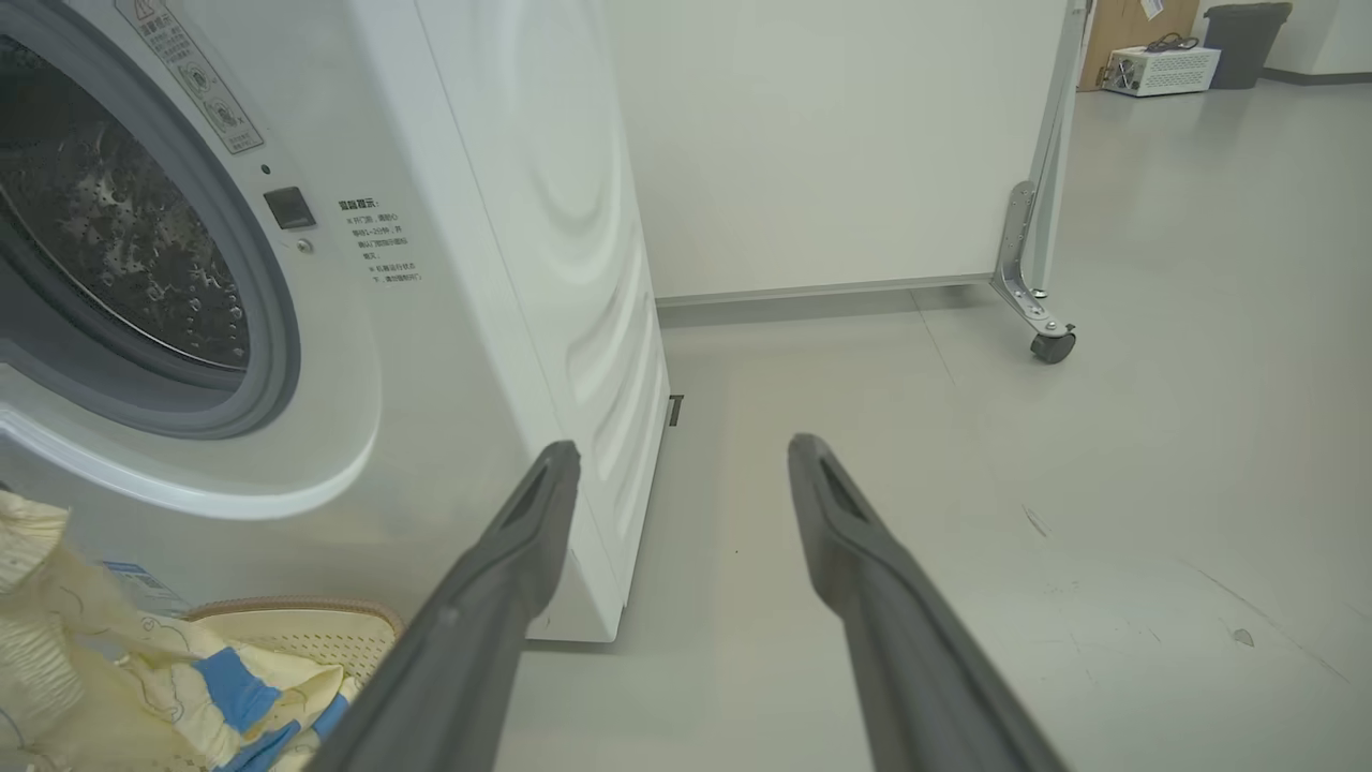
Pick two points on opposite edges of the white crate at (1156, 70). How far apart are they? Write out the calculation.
True size ≈ 41.0 cm
Endpoints: (1106, 70), (1214, 72)
Apparent size = √((1214 − 1106)² + (72 − 70)²) = 108 px
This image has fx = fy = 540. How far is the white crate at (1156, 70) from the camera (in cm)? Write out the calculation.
Depth = focal length × true size ÷ apparent size = 540 × 41.0 ÷ 108 = 205.0 cm
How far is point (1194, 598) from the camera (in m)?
0.501
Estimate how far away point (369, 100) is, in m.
0.235
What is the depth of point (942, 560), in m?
0.577
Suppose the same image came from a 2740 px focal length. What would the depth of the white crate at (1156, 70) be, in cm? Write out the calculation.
Depth = focal length × true size ÷ apparent size = 2740 × 41.0 ÷ 108 = 1040.2 cm
